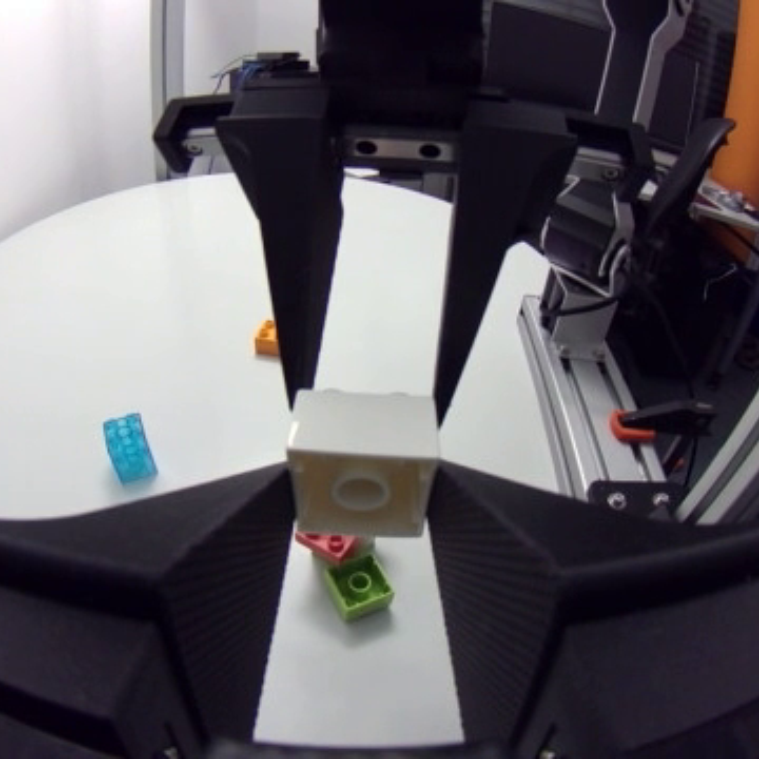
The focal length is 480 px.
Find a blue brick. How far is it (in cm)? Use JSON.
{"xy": [129, 445], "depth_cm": 31.4}
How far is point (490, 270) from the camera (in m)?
0.11
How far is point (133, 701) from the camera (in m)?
0.03
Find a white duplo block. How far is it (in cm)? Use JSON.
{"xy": [363, 469], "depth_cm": 9.7}
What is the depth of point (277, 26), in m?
1.73
